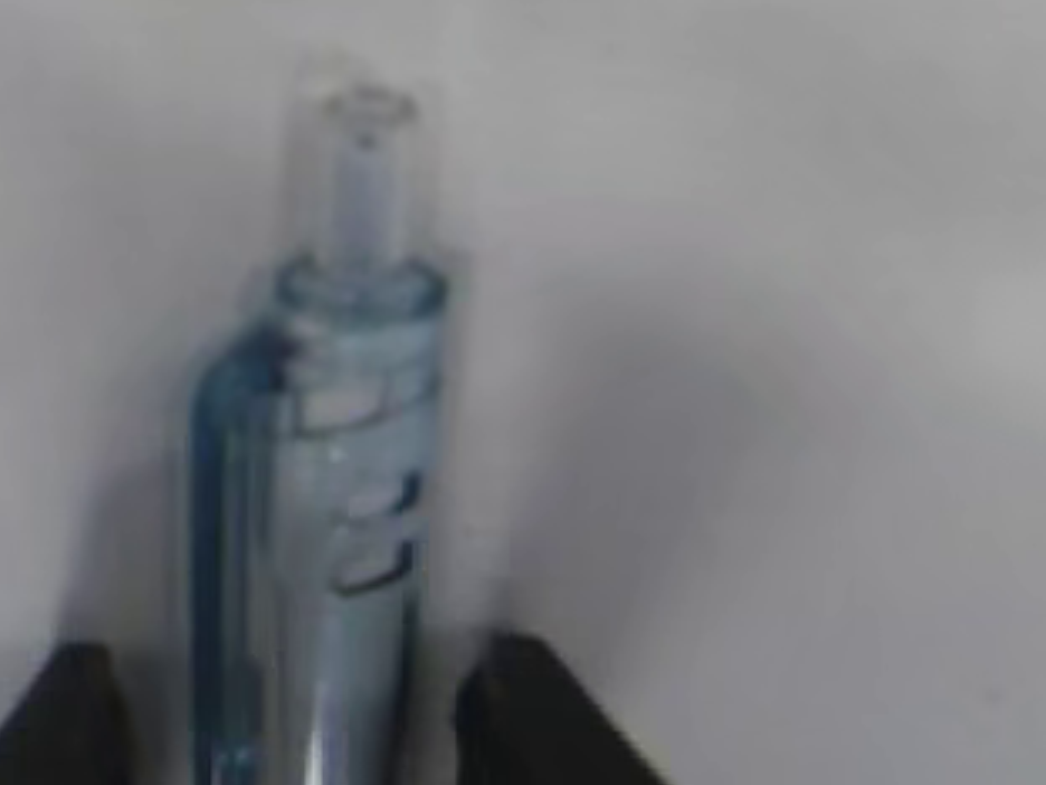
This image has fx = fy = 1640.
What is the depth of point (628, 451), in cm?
11.2
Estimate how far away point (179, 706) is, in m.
0.119
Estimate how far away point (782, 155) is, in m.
0.104
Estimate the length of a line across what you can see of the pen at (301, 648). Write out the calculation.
Real size ≈ 1.5 cm
Endpoints: (193, 640), (411, 657)
Size in the image = √((411 − 193)² + (657 − 640)²) = 219 px
